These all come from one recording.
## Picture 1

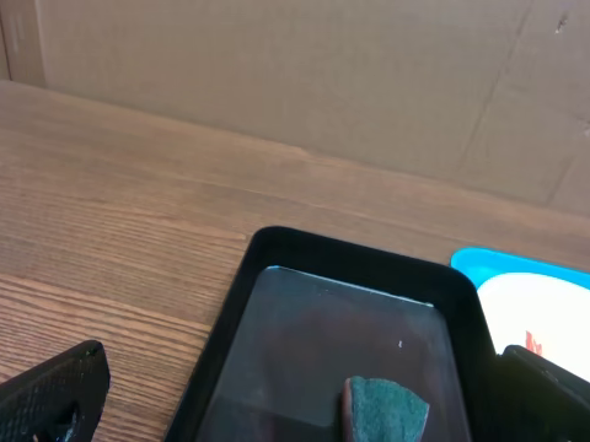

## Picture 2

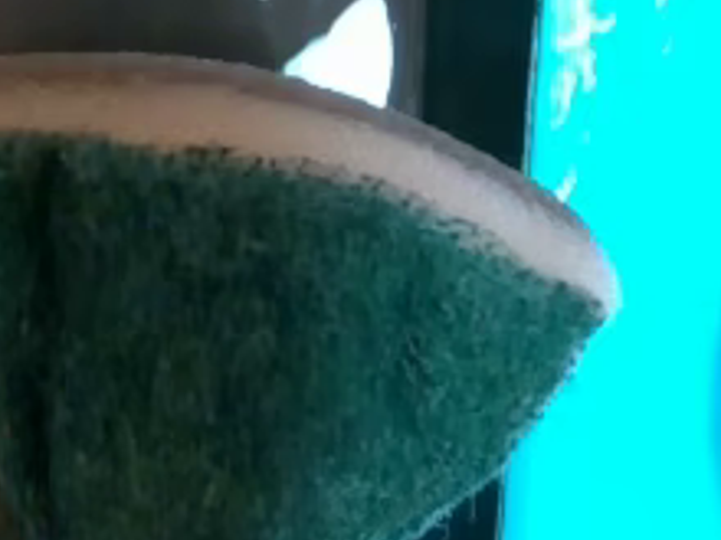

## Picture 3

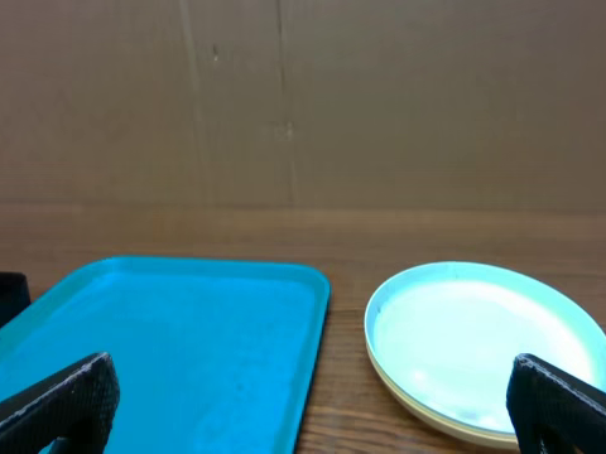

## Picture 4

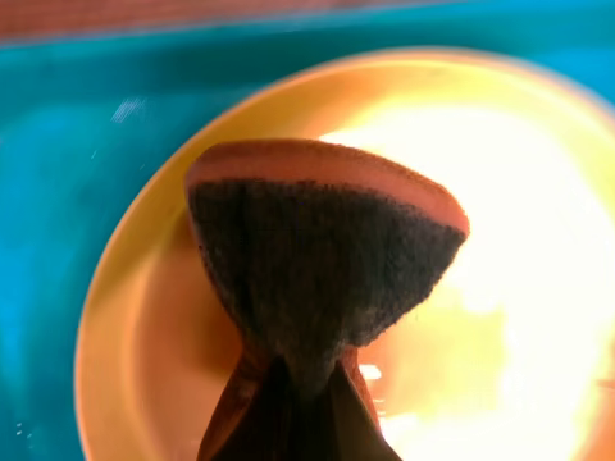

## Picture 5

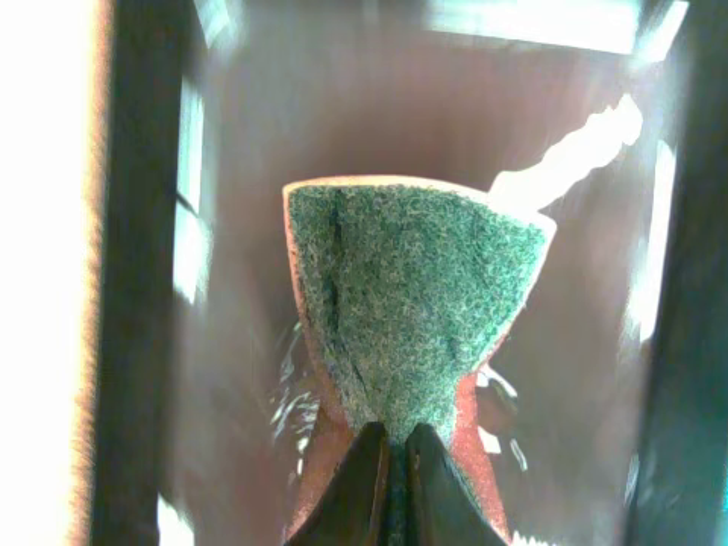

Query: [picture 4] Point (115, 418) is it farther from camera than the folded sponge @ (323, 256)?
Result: yep
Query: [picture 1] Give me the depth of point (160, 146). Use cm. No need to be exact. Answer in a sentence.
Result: Point (160, 146) sits about 54 cm away.
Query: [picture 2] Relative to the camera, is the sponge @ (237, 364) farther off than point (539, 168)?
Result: nope
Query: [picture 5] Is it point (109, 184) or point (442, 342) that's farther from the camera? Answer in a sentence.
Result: That's point (109, 184).
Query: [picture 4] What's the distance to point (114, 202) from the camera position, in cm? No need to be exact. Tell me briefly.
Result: Estimated at 13 cm.
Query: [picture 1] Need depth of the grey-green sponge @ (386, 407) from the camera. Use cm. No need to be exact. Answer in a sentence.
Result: Its depth is about 23 cm.
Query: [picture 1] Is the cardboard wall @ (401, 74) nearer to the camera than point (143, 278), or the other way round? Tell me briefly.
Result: Going with point (143, 278).
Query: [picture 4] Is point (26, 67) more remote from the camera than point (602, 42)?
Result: nope
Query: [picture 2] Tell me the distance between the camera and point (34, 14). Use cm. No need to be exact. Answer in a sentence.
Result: Point (34, 14) sits about 19 cm away.
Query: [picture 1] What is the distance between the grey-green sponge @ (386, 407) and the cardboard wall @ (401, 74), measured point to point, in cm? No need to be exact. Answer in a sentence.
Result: The distance is about 45 cm.
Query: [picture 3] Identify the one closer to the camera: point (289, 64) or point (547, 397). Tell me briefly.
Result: Point (547, 397).
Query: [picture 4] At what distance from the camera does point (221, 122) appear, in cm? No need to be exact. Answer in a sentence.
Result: The camera is 12 cm from point (221, 122).
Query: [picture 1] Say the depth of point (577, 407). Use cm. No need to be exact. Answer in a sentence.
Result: Point (577, 407) sits about 7 cm away.
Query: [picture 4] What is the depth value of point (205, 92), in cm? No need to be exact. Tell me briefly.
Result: 12 cm from the camera.
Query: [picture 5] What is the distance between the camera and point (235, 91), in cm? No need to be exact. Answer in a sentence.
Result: It's roughly 19 cm from the lens.
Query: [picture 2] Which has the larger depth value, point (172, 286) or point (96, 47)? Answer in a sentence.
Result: It's point (96, 47).
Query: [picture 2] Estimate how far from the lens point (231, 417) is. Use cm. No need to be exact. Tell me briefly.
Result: About 9 cm.
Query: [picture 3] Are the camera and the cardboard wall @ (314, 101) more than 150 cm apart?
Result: nope
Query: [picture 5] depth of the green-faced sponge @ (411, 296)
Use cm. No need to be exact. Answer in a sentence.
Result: I'd say 9 cm.
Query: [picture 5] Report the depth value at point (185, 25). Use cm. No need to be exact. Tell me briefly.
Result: Close to 18 cm.
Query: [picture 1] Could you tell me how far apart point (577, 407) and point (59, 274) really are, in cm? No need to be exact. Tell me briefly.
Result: ~34 cm
